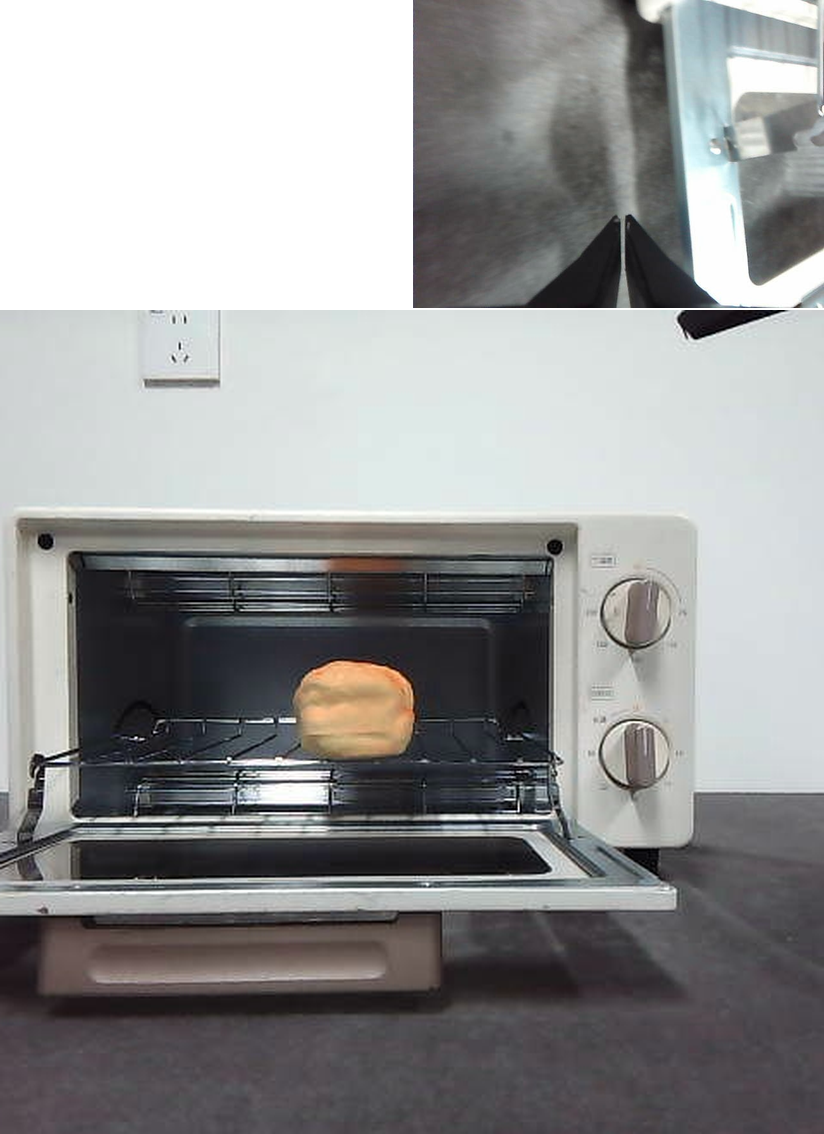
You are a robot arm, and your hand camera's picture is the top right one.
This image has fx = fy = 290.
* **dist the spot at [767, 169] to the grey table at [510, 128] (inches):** 6.7
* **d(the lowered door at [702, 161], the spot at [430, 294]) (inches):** 4.3
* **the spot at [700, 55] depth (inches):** 4.8
